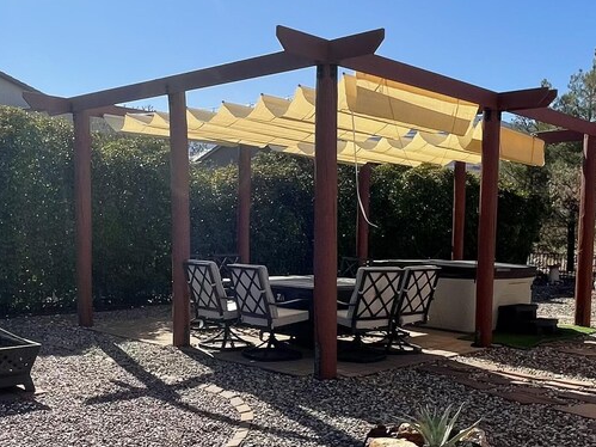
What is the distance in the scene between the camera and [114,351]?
260 inches

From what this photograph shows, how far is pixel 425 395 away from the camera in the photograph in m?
4.92

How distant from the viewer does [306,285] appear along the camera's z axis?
22.7ft

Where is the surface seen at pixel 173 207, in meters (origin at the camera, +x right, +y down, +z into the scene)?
(-1.35, -0.18, 6.90)

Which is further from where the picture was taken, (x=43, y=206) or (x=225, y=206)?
(x=225, y=206)

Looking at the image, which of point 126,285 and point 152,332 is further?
point 126,285

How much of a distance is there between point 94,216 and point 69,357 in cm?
324

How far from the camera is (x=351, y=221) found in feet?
41.1

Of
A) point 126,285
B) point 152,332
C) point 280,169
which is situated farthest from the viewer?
point 280,169

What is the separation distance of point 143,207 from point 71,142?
4.80 ft

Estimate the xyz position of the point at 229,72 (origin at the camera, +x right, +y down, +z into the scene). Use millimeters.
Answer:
(-653, -1453, 6088)

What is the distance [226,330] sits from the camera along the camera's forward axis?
6742mm

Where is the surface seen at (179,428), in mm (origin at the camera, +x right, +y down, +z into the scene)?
(-763, 1323, 4066)

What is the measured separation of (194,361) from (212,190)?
5.06 m

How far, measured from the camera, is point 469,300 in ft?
26.1

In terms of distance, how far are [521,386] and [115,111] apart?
6.32 m

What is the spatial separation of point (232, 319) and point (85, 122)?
331cm

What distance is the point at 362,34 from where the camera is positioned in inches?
195

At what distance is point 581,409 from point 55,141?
721cm

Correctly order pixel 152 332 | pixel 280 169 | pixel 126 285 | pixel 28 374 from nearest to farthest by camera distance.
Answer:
pixel 28 374
pixel 152 332
pixel 126 285
pixel 280 169

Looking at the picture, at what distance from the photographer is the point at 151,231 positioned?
9826 mm

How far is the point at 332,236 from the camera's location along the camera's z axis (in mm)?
5356
